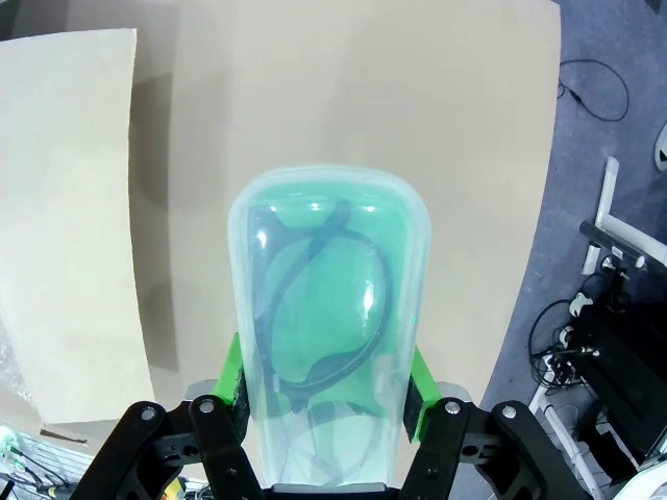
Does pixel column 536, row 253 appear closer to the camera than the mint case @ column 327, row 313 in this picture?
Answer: no
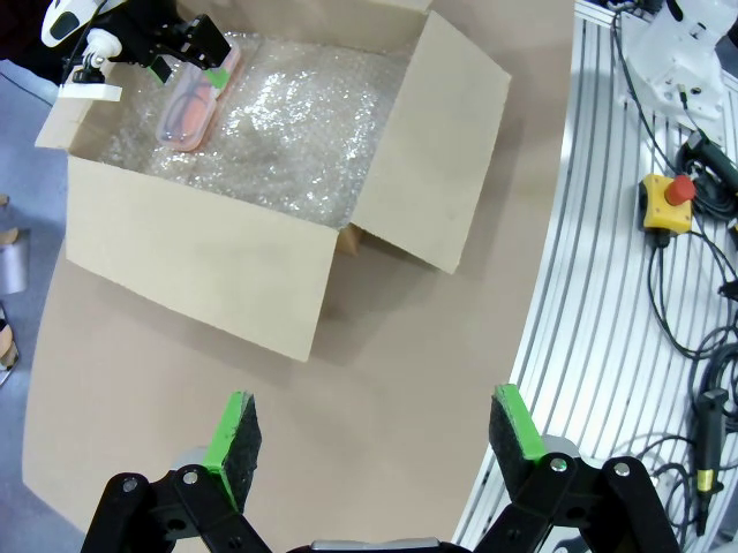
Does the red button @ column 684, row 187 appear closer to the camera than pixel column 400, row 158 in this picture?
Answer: no
